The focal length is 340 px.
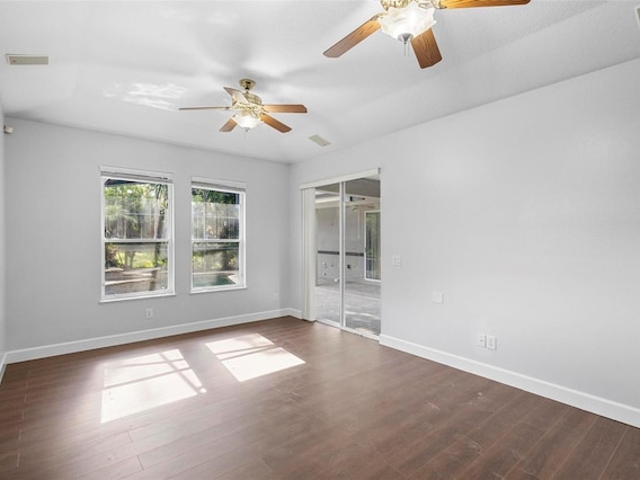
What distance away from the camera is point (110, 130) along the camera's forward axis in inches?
166

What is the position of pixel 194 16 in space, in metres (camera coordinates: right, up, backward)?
(-0.88, 1.57, -2.36)

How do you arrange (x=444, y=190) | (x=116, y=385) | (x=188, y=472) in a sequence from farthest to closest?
(x=444, y=190)
(x=116, y=385)
(x=188, y=472)

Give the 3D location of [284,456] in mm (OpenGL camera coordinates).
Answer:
(-227, -1394, -2155)

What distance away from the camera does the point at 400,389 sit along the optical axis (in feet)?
10.2

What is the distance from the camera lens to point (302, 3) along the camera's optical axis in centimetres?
225

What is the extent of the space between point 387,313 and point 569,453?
2.34 m

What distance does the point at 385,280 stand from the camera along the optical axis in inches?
173

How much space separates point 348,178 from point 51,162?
3.72m

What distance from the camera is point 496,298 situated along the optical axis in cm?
333

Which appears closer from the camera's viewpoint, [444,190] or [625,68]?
[625,68]

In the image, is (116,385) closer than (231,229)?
Yes

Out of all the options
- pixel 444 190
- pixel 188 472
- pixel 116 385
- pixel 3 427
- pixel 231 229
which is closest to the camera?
pixel 188 472

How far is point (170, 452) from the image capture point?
2.20m

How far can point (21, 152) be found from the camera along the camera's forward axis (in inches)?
149

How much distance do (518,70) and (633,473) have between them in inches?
119

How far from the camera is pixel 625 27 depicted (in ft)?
7.63

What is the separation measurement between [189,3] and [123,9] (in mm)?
458

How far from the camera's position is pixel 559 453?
2.20m

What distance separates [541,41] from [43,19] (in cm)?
362

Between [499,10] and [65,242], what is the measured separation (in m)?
4.90

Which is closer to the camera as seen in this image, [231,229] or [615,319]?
[615,319]

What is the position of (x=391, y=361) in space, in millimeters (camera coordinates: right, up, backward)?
(818, -1383, -3825)
